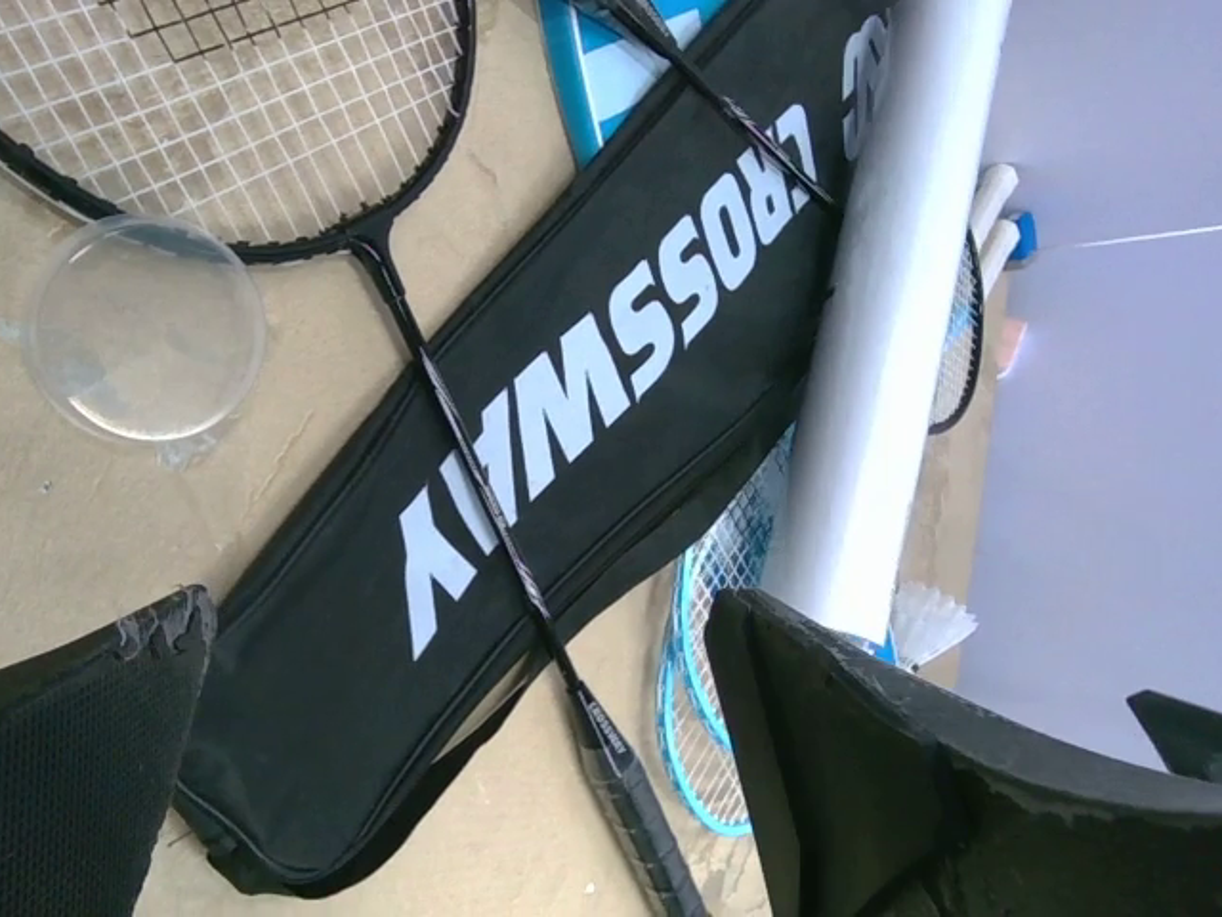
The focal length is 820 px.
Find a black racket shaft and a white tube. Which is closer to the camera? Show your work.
Black racket shaft: at (613, 768), depth ≈ 37.6 cm
White tube: at (871, 383), depth ≈ 43.6 cm
Comparison: 37.6 < 43.6
Closer: black racket shaft
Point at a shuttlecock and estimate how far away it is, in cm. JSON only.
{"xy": [934, 621], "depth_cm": 60.1}
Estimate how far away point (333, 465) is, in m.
0.279
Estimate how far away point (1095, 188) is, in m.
0.766
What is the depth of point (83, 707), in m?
0.102
